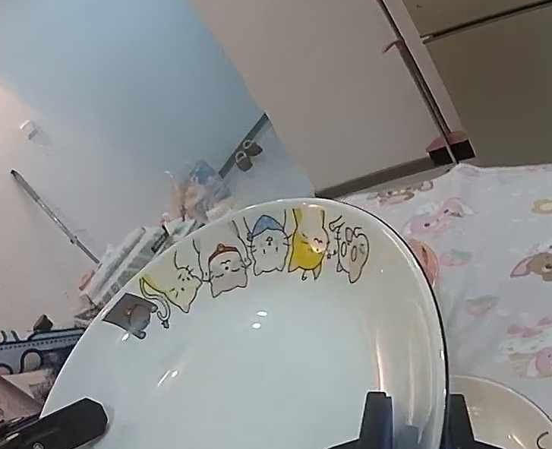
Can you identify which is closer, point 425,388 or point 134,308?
point 425,388

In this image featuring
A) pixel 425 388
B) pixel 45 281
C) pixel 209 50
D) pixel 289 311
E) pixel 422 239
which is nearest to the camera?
pixel 425 388

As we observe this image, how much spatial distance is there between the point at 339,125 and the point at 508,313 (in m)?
1.772

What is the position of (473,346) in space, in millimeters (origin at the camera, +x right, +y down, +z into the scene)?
(155, 96, 336)

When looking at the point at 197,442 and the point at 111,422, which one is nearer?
the point at 197,442

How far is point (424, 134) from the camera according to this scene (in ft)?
6.003

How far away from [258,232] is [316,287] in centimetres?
4.2

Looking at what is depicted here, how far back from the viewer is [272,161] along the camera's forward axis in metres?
3.359

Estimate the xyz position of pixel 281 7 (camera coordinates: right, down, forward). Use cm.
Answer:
(-2.5, -88.0, 177.1)

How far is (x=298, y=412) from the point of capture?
0.518 feet

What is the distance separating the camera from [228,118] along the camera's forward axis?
3.775 m

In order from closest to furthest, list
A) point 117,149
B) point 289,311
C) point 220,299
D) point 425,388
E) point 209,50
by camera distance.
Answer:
point 425,388
point 289,311
point 220,299
point 117,149
point 209,50

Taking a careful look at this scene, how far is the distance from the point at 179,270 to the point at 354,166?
1.975 meters

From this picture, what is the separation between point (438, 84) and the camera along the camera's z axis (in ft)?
4.918

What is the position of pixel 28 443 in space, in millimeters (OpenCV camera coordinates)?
(-117, 88, 170)

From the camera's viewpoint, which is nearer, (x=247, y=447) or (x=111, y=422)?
(x=247, y=447)

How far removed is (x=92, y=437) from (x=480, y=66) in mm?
1276

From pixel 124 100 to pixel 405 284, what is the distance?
320.1 centimetres

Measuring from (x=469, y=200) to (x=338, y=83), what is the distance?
4.951 ft

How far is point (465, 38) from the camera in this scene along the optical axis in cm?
112.3

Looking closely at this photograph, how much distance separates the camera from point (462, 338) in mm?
348

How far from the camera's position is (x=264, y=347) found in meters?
0.186

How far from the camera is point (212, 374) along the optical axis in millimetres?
196
